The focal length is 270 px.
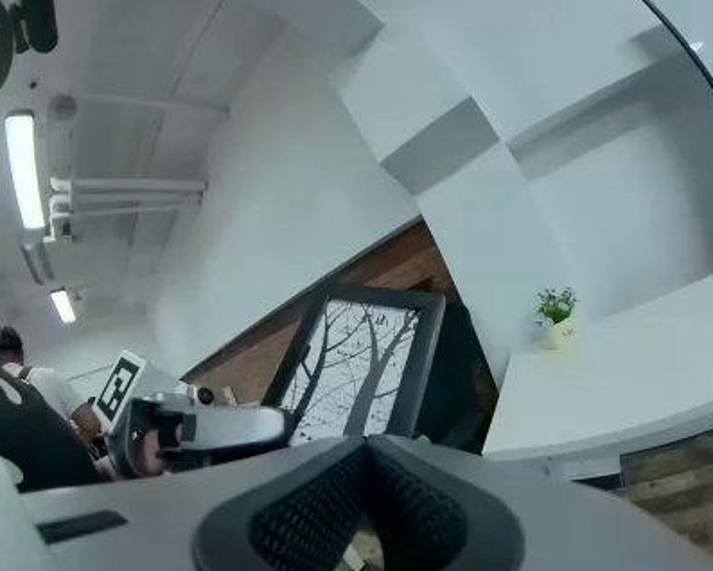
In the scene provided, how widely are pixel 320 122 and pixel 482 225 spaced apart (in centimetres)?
109.1

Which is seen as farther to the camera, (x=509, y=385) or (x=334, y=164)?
(x=334, y=164)

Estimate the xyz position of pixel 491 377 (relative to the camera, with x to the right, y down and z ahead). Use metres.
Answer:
(0.584, 0.397, 1.053)

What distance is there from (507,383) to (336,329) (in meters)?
0.681

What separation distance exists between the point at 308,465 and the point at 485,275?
40.50 inches

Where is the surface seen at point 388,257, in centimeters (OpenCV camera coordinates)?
(17.2, -15.1, 144.9)

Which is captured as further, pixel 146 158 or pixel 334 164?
pixel 146 158

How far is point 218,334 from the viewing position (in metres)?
2.649

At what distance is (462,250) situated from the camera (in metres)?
1.011

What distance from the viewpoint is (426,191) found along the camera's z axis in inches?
41.85

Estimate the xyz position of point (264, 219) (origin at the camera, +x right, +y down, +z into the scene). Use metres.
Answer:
(-0.641, -0.462, 1.857)

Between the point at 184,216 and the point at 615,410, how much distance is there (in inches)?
140.69

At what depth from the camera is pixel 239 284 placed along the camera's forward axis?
7.219ft

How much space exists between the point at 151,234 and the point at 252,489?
13.240 ft

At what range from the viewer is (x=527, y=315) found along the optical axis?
885 mm

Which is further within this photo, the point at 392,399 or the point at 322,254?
the point at 322,254

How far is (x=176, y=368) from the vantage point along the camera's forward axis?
4.028 meters

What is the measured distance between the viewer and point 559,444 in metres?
0.351

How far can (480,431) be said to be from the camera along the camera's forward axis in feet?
2.504

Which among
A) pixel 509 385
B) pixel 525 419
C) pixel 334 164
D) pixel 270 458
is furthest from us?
pixel 334 164

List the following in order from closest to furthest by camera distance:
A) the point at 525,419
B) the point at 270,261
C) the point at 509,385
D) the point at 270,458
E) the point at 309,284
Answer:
the point at 270,458
the point at 525,419
the point at 509,385
the point at 309,284
the point at 270,261

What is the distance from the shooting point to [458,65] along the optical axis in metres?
0.830

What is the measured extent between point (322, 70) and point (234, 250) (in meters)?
1.475
